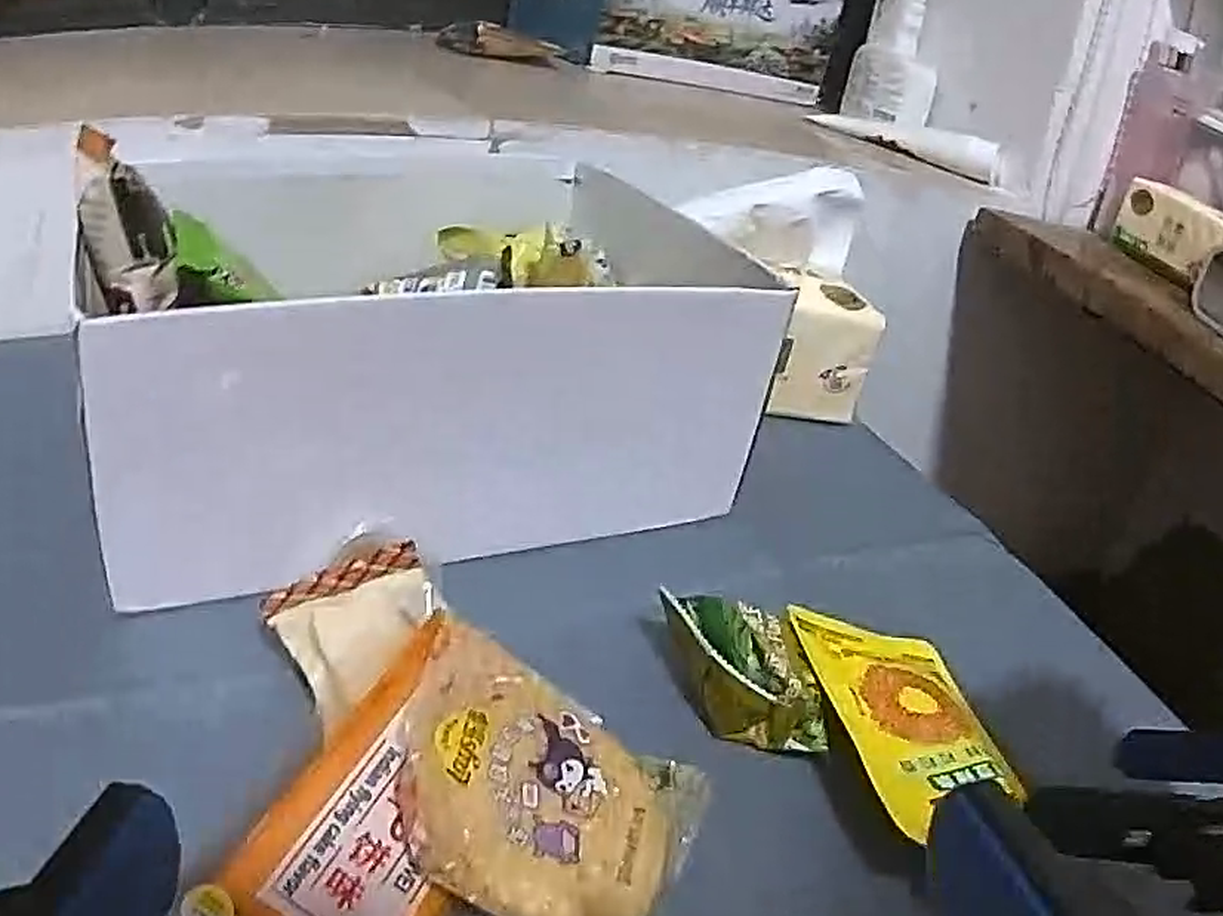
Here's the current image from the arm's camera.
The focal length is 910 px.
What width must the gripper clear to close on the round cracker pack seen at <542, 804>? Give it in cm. 8.8
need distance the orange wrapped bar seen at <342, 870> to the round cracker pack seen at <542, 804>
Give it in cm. 5.8
